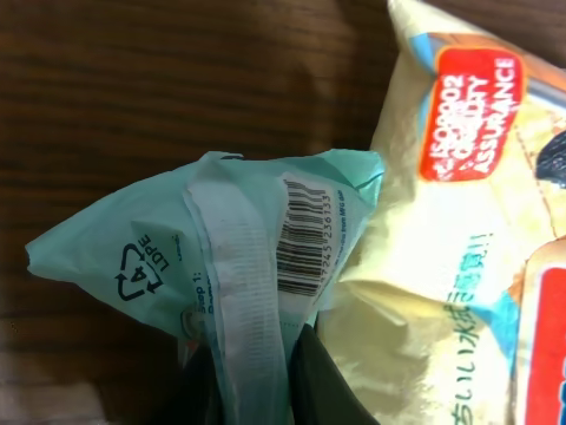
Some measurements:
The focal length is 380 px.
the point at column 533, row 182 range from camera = 96 mm.
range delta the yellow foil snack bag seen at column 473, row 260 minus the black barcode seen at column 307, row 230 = 20 mm.
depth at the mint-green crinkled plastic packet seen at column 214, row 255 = 69 mm.
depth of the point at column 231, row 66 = 109 mm.
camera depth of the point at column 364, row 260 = 100 mm.
